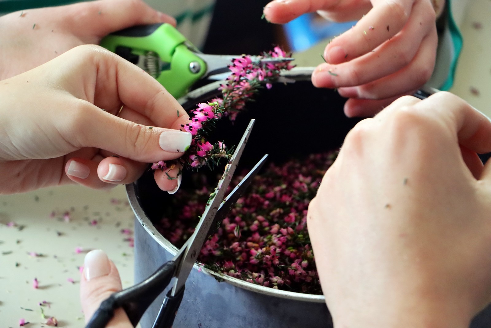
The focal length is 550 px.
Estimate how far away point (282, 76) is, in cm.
45.1
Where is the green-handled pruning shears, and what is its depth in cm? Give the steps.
Pixel: (170, 56)
Edge pixels: (102, 40), (292, 59)
Apparent span = sqrt((292 - 102)**2 + (59 - 40)**2) = 191 px
Physical span ~ 15.5 cm
Depth = focal length * physical span / apparent span = 550 * 15.5 / 191 = 44.6 cm
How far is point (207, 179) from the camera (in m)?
0.50
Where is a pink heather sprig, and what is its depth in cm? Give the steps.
Pixel: (226, 107)
Edge pixels: (168, 178), (277, 46)
Apparent span = sqrt((277 - 168)**2 + (178 - 46)**2) = 171 px
Physical span ~ 12.6 cm
Depth = focal length * physical span / apparent span = 550 * 12.6 / 171 = 40.5 cm
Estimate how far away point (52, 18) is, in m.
0.47
